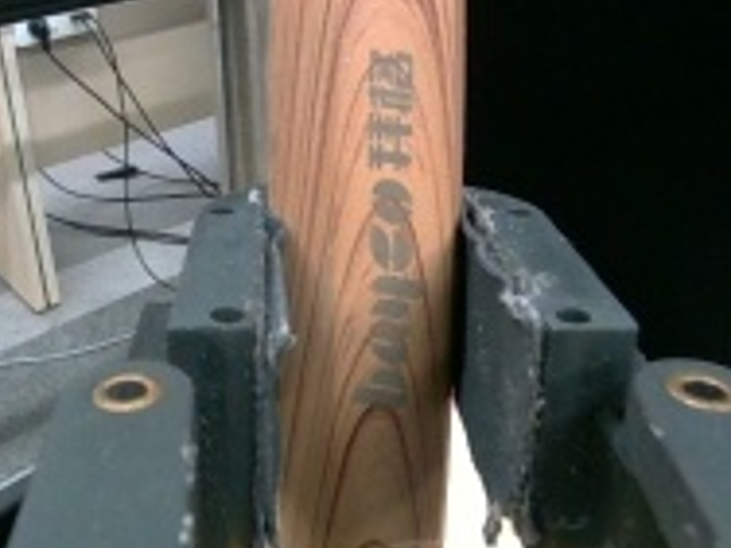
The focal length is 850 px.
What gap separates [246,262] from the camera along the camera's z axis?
89mm

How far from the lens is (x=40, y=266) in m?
1.71

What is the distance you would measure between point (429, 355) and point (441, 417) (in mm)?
11

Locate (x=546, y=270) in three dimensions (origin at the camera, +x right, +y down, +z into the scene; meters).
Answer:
(0.018, -0.001, 0.089)

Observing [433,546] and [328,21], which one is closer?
[328,21]

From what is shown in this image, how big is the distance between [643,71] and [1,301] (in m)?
1.39

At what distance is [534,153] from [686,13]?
0.26 m

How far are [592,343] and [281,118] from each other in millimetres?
42

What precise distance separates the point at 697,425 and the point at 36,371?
165.9cm

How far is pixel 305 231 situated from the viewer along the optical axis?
3.81 inches

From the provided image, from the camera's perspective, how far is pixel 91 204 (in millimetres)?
2042

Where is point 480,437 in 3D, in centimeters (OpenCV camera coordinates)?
(1.2, 1.8, 9.7)

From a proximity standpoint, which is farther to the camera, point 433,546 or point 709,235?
point 709,235

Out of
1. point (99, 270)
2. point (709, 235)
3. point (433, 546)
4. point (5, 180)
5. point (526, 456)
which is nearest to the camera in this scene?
point (526, 456)

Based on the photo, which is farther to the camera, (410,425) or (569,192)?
(569,192)

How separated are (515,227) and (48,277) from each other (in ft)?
5.80

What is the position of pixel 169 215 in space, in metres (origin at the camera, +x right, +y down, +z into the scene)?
(-0.490, -0.146, 2.068)

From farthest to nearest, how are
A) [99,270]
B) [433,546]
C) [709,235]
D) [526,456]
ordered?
[99,270] → [709,235] → [433,546] → [526,456]

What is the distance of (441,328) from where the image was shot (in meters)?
0.10

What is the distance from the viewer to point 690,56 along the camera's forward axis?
941 millimetres

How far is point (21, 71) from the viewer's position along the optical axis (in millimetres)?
1487

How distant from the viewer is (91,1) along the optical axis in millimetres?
1114

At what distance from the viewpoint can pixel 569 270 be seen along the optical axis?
90 mm
